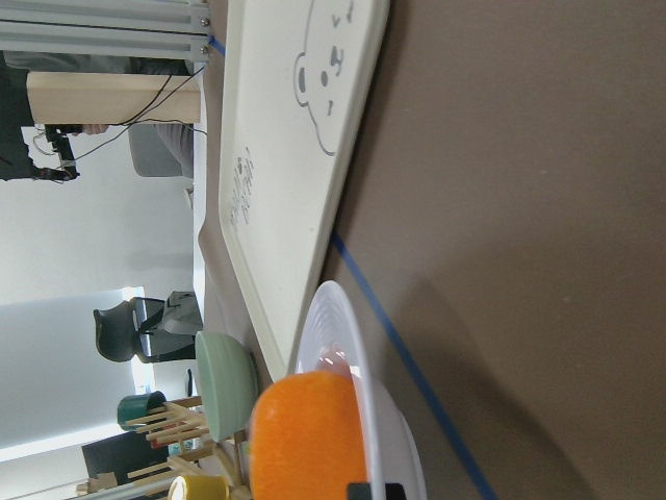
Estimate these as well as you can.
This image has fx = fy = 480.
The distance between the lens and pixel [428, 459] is 9.6 inches.
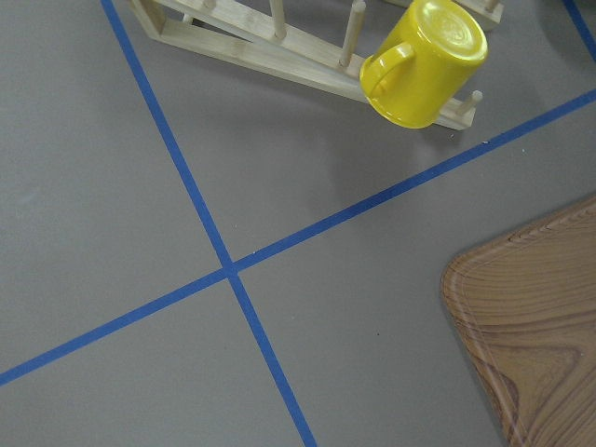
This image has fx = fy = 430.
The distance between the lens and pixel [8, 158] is 15.9 inches.
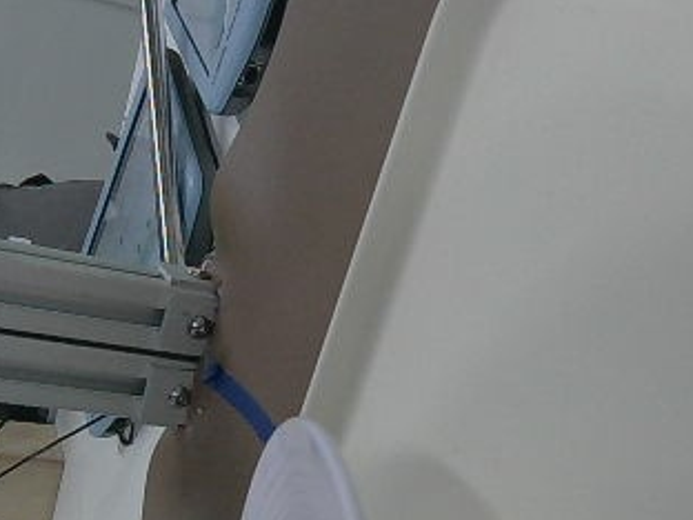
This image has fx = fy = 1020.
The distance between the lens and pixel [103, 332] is 16.5 inches.
